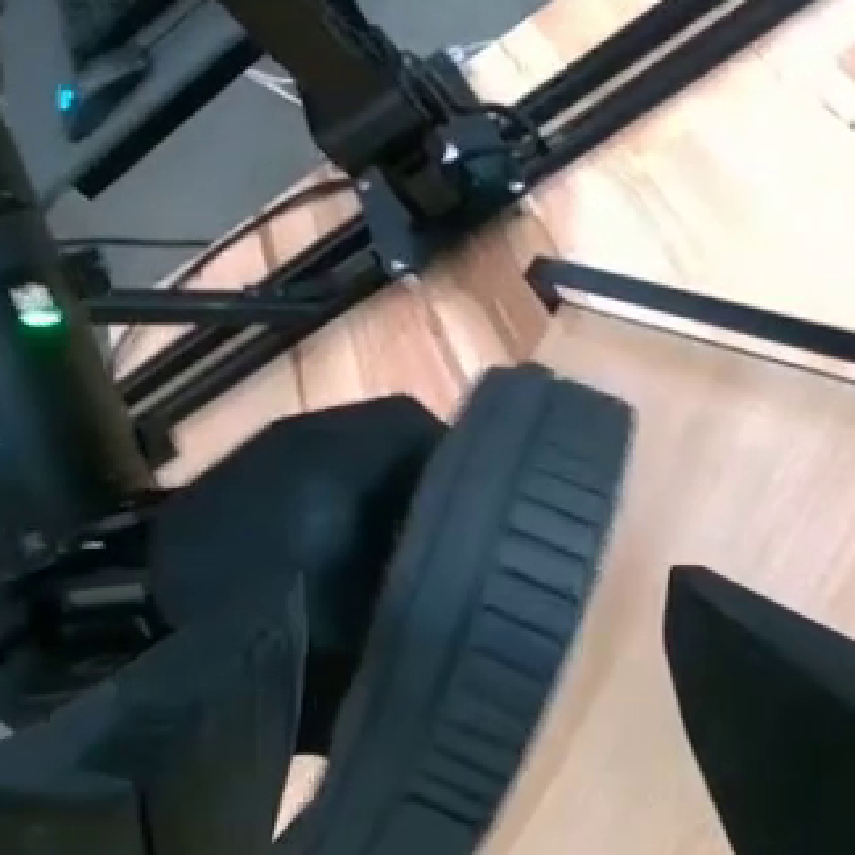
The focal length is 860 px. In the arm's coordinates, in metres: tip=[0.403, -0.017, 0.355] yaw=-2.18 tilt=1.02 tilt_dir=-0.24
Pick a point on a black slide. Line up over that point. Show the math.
Black slide: pixel (513, 507)
Going straight down, the gripper lands at: (517, 621)
Gap right in the image ~ 0.002 m
Gap up in the image ~ 0.015 m
Image right, in the arm's axes = (cos(yaw), sin(yaw)) = (cos(-2.18), sin(-2.18)) = (-0.572, -0.820)
Image up, in the arm's axes = (-sin(yaw), cos(yaw)) = (0.820, -0.572)
Move = gap right * image right + gap up * image up = 0.002 * (-0.572, -0.820) + 0.015 * (0.820, -0.572) = (0.011, -0.010) m
Goal = tip + move = (0.403, -0.017) + (0.011, -0.010) = (0.414, -0.027) m
Distance to move = sqrt(0.011**2 + (-0.010)**2) = 0.015 m
Already lined up (within 0.02 m)? 0.015 < 0.02, so yes
